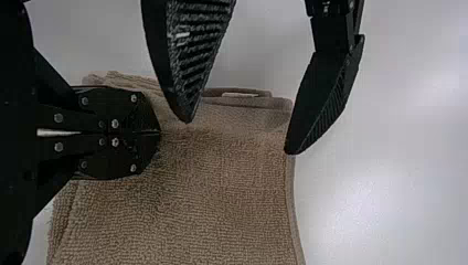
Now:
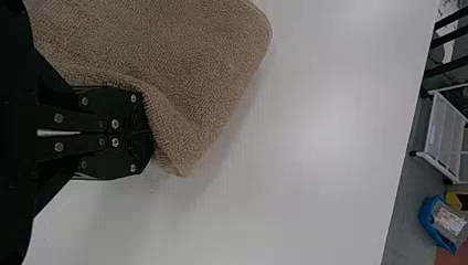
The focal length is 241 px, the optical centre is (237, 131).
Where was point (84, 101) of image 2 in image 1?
on the gripper
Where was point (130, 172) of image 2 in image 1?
on the gripper
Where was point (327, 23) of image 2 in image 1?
[423, 199]
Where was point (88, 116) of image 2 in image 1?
on the gripper
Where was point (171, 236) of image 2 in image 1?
out of view
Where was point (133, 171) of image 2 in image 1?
on the gripper
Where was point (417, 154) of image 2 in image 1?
out of view
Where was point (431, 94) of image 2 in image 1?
out of view
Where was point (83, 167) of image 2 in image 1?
on the gripper
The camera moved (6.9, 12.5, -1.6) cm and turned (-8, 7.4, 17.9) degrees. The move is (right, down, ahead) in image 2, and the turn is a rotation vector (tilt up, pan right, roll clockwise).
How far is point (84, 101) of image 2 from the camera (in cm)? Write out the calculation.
Same point in image 1: it moves with the camera, so can't triangulate
Estimated depth ≈ 12.5 cm
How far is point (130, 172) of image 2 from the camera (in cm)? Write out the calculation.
Same point in image 1: it moves with the camera, so can't triangulate
Estimated depth ≈ 16.3 cm
